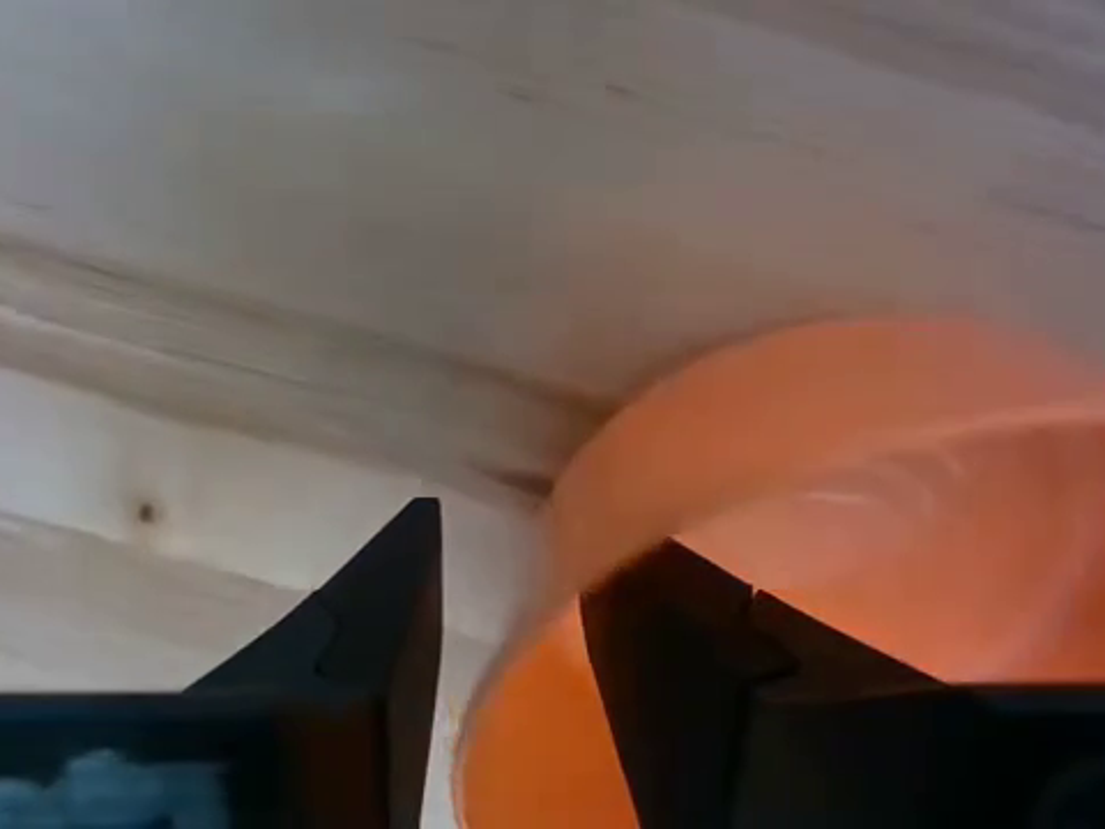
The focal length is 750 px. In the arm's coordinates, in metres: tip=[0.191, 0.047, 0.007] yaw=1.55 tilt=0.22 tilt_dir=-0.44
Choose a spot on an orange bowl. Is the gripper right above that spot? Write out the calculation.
Orange bowl: pixel (829, 510)
Spot straight below the gripper: (528, 477)
Gap right in the picture: about 0.048 m
Gap up in the picture: about -0.002 m
Picture right, in the arm's axes = (cos(yaw), sin(yaw)) = (cos(1.55), sin(1.55)) = (0.021, 1.000)
Picture up, in the arm's axes = (-sin(yaw), cos(yaw)) = (-1.000, 0.021)
Move = gap right * picture right + gap up * picture up = 0.048 * (0.021, 1.000) + (-0.002) * (-1.000, 0.021) = (0.003, 0.048) m
Goal = tip + move = (0.191, 0.047) + (0.003, 0.048) = (0.194, 0.095) m
Distance to move = sqrt(0.003^2 + 0.048^2) = 0.048 m
Lined up (within 0.02 m)? 0.048 >= 0.02, so no
